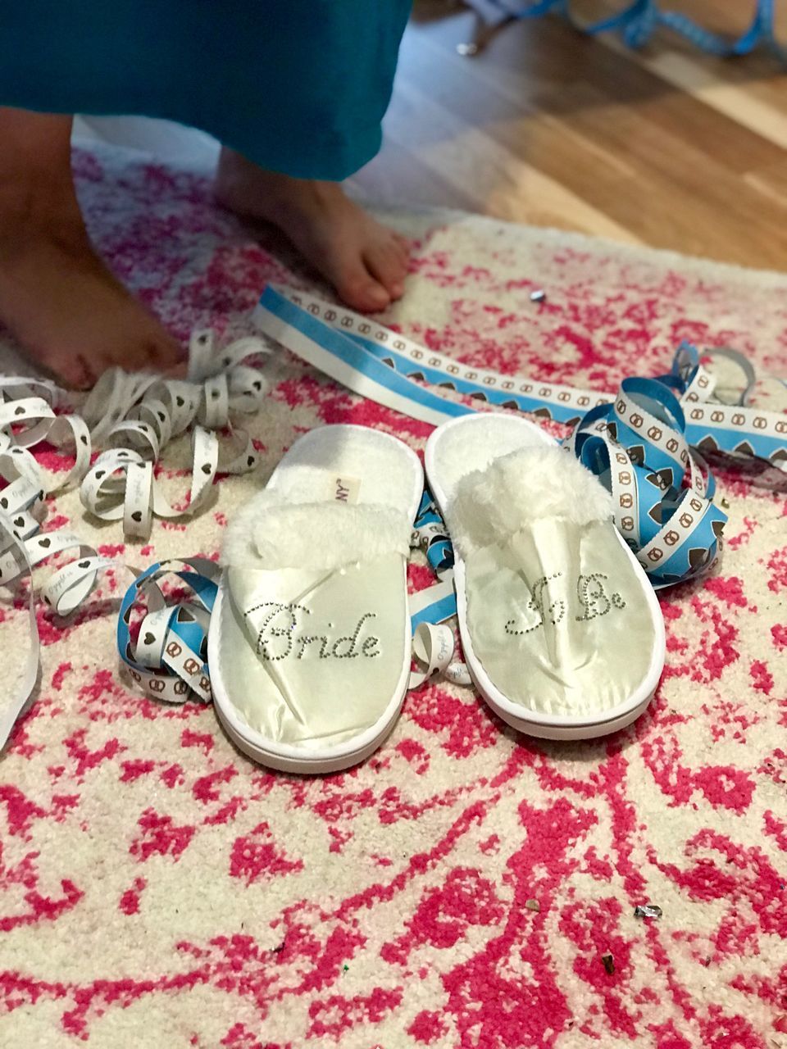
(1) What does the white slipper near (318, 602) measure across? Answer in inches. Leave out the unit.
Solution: 4.1
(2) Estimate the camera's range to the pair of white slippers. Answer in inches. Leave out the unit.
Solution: 27.7
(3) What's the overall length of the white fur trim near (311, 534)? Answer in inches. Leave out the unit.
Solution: 4.0
